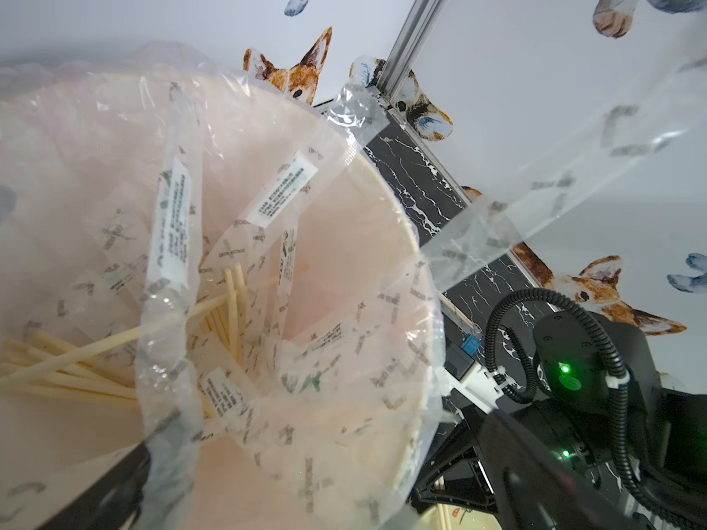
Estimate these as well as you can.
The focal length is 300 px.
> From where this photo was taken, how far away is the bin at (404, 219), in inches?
I'd estimate 5.6 inches.
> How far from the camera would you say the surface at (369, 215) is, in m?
Depth: 0.145 meters.
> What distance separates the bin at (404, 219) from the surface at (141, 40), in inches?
Approximately 11.9 inches.
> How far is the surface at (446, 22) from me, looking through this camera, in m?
Around 0.484 meters.
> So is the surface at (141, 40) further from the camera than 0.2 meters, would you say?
Yes
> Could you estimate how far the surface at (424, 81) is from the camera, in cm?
Estimated at 55.9 centimeters.
